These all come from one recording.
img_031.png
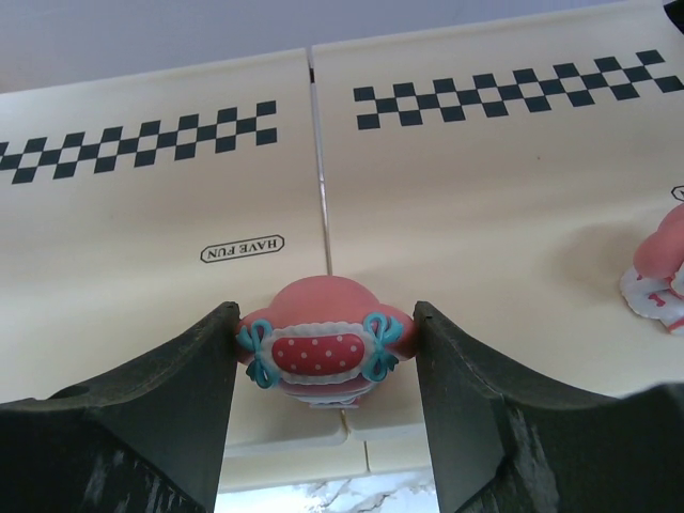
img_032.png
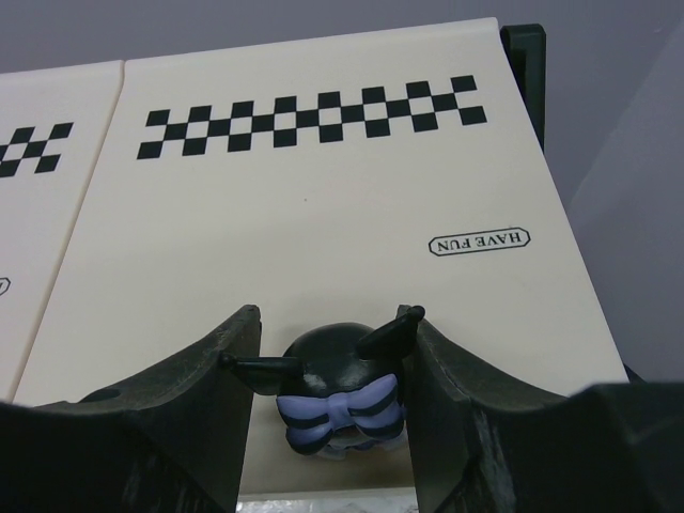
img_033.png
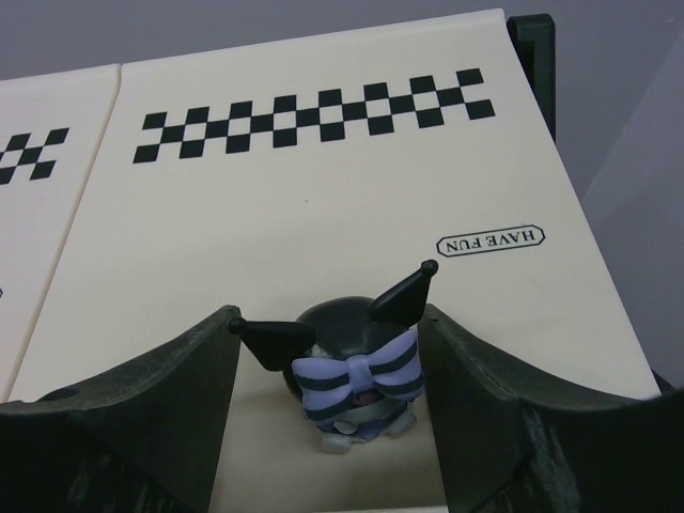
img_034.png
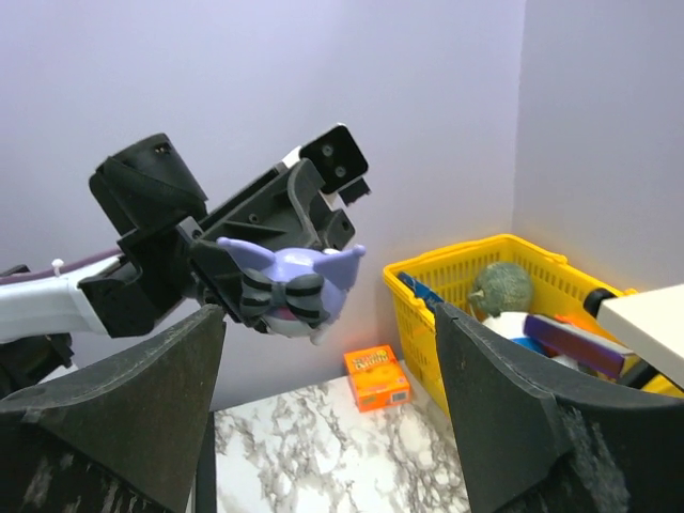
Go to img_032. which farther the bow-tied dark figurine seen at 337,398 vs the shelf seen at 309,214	the shelf
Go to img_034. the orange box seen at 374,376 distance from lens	84.9 cm
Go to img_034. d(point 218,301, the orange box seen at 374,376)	66.5 cm
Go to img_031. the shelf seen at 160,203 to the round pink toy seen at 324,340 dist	14.9 cm
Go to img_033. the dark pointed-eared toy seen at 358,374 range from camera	10.5 cm
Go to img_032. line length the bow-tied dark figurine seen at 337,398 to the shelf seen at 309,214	10.2 cm
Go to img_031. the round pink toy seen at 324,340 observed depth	11.7 cm
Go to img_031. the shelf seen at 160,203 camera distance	22.1 cm
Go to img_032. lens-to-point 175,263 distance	18.7 cm
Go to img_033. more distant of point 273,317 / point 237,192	point 237,192
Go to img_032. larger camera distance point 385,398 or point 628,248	point 628,248
